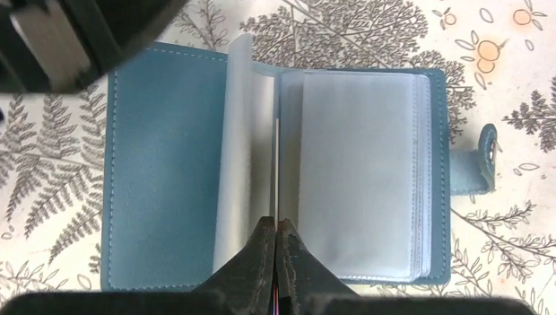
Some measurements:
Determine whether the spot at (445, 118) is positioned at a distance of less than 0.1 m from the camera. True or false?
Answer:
False.
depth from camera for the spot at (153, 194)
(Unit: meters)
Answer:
0.154
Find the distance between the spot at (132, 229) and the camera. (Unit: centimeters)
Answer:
15.0
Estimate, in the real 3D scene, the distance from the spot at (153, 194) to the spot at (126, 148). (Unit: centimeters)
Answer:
2.1
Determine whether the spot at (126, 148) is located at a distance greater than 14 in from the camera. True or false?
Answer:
False.
